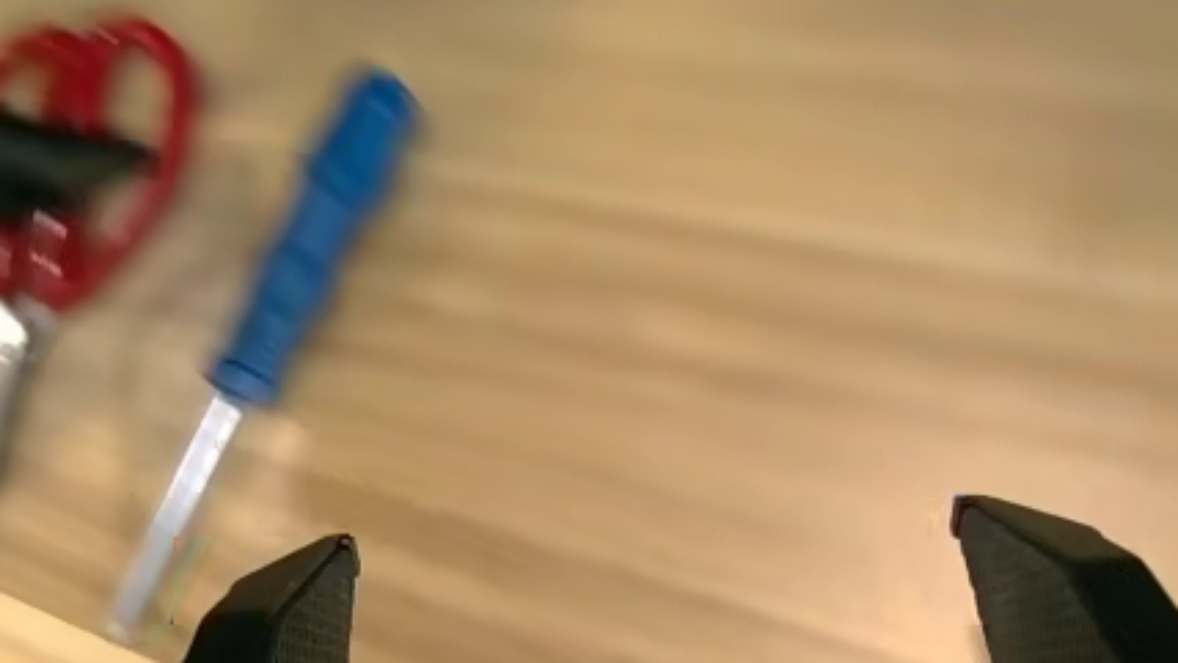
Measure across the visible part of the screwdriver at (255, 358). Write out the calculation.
Real size ≈ 15.6 cm
Edges: (116, 639), (395, 80)
Size in the image = √((395 - 116)² + (639 - 80)²) = 625 px
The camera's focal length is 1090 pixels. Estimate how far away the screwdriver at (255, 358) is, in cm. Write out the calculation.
Depth = focal length · real size / size in the image = 1090 · 15.6 / 625 = 27.2 cm
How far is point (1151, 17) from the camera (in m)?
0.22
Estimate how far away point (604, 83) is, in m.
0.26
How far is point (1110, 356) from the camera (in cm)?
21.2
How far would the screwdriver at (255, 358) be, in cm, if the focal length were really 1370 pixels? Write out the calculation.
Depth = focal length · real size / size in the image = 1370 · 15.6 / 625 = 34.2 cm
